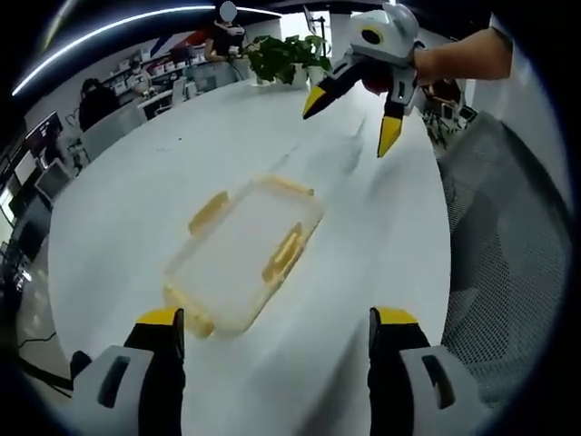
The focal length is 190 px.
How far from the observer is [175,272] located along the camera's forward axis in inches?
6.93

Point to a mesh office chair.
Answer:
[508,236]

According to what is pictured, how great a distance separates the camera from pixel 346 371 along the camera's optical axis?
11.1cm

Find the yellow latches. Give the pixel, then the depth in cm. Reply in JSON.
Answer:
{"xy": [283, 252], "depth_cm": 15.2}

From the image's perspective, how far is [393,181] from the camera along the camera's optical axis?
25.7 cm

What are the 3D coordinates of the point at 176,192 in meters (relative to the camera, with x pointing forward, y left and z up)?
(0.267, 0.173, 0.045)

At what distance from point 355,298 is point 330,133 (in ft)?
1.092

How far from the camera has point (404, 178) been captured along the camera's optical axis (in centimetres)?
26.1

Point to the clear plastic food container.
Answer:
(245, 252)

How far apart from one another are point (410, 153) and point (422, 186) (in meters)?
0.116

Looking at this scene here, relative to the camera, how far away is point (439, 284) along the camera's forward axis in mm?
146

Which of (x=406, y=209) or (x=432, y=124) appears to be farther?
(x=432, y=124)

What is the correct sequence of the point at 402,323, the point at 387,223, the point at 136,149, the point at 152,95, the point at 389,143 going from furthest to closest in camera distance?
the point at 152,95, the point at 136,149, the point at 387,223, the point at 389,143, the point at 402,323

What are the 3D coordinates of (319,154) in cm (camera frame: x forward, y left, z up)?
(30.7, -5.5, 11.0)

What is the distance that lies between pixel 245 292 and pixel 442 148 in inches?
132.38

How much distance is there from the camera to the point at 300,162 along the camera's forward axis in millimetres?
293

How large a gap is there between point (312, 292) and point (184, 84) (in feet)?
9.690

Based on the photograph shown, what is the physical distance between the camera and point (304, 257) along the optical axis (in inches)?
7.27

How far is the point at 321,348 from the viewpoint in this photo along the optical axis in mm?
127

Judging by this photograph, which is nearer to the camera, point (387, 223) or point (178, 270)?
point (178, 270)
